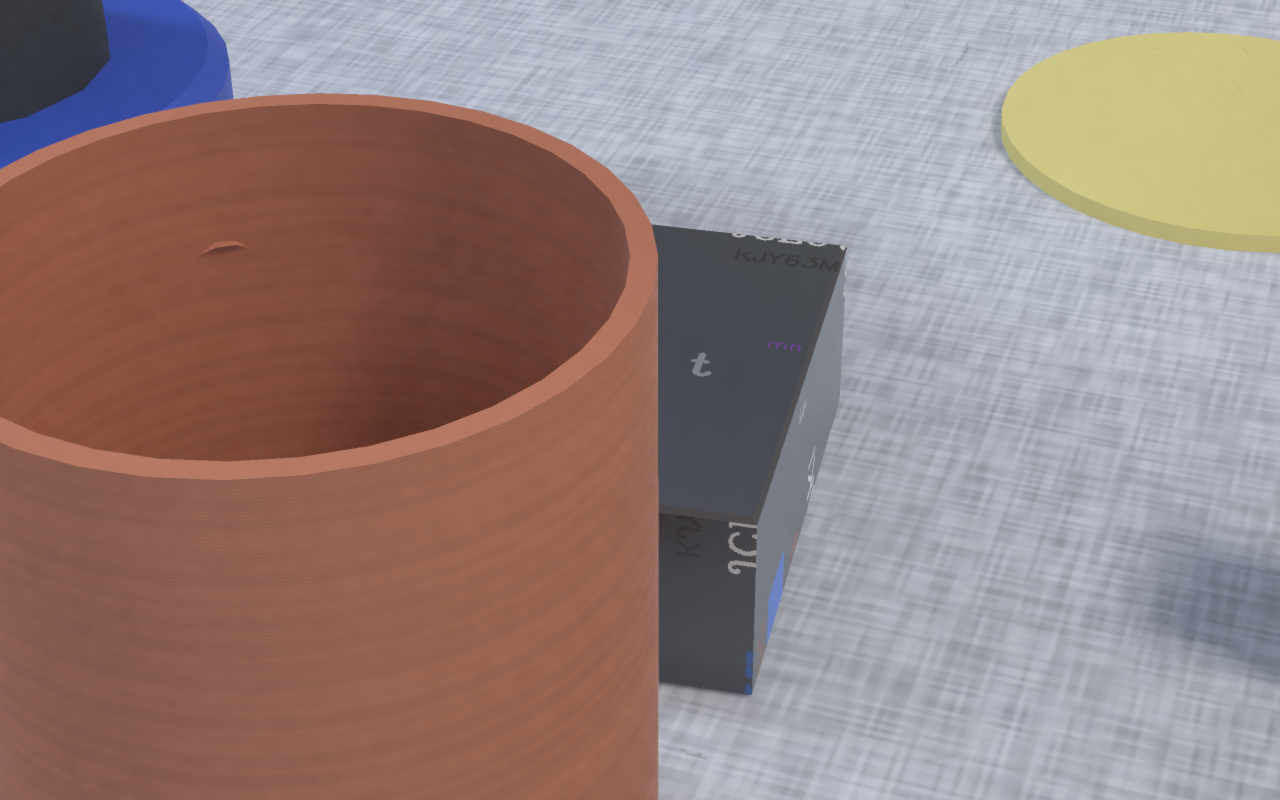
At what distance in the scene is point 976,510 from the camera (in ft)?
1.292

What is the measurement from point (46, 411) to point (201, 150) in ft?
0.121

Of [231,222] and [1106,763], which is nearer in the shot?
[231,222]

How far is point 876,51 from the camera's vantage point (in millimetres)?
552

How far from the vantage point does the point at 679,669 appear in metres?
0.353

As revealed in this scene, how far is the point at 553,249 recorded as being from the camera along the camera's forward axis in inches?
10.64

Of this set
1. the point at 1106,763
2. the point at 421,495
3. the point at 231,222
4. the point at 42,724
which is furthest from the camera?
the point at 1106,763

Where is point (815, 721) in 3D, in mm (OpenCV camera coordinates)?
(27, 50, 348)

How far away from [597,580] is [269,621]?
38 millimetres

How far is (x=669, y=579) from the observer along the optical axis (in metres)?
0.343

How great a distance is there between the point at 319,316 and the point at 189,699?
3.08 inches

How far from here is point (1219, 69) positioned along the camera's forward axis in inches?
21.01

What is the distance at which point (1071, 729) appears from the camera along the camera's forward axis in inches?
13.64

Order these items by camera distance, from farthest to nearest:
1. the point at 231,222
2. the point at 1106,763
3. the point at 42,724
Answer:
1. the point at 1106,763
2. the point at 231,222
3. the point at 42,724

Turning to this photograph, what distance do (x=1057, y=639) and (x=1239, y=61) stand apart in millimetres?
223

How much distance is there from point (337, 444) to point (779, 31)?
28.9cm

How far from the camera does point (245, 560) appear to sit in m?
0.214

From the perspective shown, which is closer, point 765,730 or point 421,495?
point 421,495

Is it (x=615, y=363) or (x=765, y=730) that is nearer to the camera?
(x=615, y=363)

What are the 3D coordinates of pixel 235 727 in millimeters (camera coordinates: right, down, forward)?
(-40, 33, 225)

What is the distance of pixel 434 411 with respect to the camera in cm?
29.6

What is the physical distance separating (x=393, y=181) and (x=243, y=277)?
0.024 m

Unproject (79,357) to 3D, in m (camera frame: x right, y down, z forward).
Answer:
(-0.069, -0.005, 0.277)
